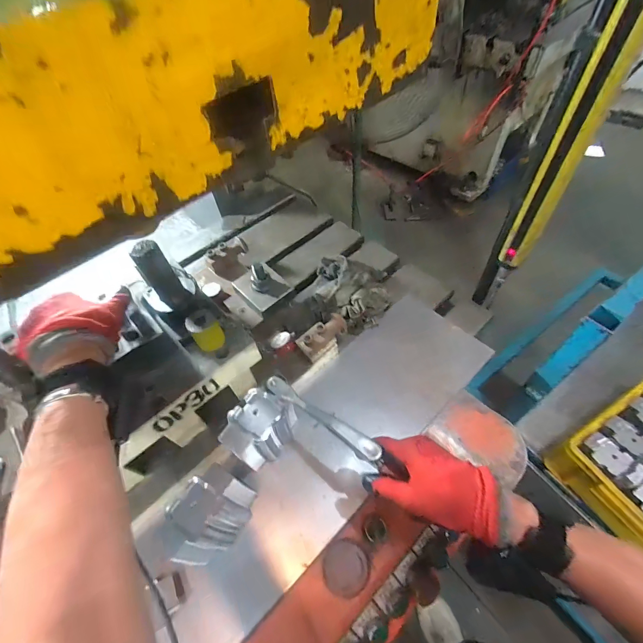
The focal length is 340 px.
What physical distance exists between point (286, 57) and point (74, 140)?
108mm

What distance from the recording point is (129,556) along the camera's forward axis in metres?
0.250

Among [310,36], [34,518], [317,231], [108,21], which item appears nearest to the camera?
[108,21]

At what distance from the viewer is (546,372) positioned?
58.5 centimetres

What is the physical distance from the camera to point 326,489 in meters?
0.492

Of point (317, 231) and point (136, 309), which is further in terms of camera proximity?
point (317, 231)

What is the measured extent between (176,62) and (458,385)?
51.8 cm

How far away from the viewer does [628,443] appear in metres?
0.613

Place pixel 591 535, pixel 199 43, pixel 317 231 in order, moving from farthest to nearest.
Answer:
pixel 317 231 > pixel 591 535 > pixel 199 43

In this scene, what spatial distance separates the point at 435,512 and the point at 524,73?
1.909 metres

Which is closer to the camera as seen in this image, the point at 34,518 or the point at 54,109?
the point at 54,109

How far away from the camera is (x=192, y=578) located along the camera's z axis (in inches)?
17.08

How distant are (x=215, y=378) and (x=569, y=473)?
744 mm

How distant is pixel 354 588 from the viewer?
413 mm

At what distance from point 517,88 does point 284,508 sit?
1.949m

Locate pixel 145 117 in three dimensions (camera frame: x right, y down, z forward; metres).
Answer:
(-0.075, -0.087, 0.143)

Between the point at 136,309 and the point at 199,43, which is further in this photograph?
the point at 136,309

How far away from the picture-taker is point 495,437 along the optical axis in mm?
478

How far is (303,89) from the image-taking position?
186 millimetres

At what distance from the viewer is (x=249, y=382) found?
0.534 metres

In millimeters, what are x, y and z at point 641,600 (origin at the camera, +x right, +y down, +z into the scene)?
(247, 215, 259)

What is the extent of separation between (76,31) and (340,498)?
1.710 feet

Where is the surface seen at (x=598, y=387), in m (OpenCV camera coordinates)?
(0.696, 0.166, 0.845)
